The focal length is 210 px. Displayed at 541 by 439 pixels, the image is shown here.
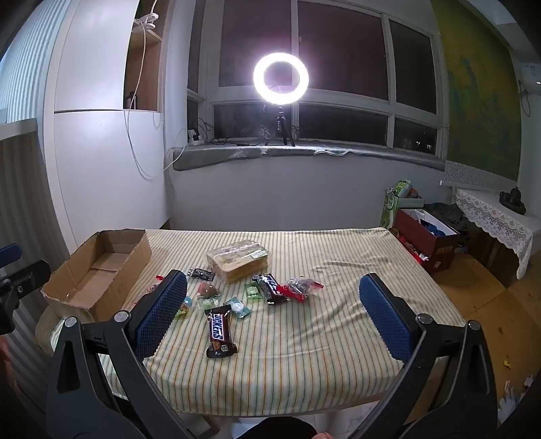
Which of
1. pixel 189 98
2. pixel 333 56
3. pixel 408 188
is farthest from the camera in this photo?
pixel 333 56

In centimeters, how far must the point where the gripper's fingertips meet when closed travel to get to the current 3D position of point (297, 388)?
17.4

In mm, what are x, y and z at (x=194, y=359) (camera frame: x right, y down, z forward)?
(-98, 187, 206)

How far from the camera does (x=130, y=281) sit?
0.311m

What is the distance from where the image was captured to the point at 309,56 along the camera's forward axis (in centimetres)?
130.2

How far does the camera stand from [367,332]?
0.800 feet

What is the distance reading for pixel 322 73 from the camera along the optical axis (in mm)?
1364

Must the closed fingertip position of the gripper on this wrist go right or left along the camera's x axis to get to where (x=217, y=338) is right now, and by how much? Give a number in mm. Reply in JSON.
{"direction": "left", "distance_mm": 69}

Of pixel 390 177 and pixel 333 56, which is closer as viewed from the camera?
pixel 390 177

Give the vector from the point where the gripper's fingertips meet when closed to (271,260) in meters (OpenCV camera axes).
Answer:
(-0.001, 0.061, 0.303)

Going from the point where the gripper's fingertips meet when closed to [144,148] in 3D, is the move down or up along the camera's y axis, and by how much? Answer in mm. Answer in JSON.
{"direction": "up", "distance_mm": 294}

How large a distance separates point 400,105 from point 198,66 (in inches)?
68.77

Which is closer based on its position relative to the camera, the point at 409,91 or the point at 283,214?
the point at 283,214

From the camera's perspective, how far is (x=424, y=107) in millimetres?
1400

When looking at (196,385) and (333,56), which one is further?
(333,56)

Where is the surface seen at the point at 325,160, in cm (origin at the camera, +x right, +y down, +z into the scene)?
(23.9, -23.5, 88.6)

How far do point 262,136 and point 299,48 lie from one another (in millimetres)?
828

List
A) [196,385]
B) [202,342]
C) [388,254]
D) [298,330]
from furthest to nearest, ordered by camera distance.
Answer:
[388,254] > [298,330] > [202,342] > [196,385]

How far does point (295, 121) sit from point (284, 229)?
0.949m

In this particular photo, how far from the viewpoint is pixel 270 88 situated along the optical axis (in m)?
0.833

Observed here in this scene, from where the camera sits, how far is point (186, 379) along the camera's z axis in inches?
6.92

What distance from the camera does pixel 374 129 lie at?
1533 mm

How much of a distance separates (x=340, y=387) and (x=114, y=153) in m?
0.773

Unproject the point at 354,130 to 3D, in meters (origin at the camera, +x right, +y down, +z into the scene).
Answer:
(0.688, -0.690, 1.540)

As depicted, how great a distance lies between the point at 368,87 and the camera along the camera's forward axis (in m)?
1.395

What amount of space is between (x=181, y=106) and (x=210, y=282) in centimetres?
100.3

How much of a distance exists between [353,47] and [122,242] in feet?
6.622
